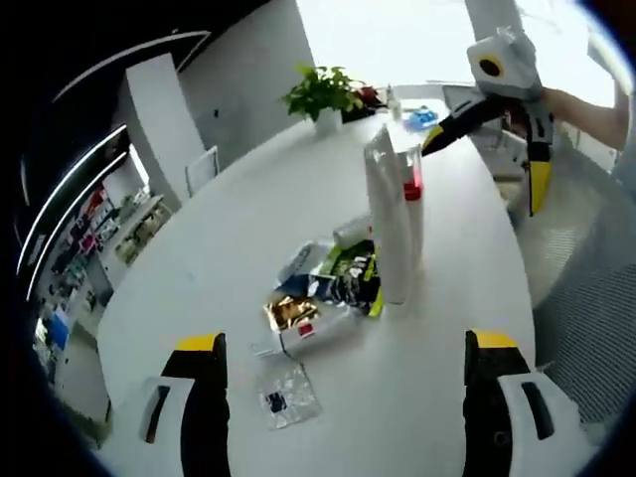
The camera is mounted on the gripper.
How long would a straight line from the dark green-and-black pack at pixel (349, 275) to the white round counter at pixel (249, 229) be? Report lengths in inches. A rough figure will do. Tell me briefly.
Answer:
Estimated: 11in.
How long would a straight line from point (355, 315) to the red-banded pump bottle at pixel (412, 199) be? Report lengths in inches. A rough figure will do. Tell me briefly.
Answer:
Estimated: 6in.
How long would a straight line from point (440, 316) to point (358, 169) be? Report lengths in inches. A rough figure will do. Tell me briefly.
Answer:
Estimated: 16in.
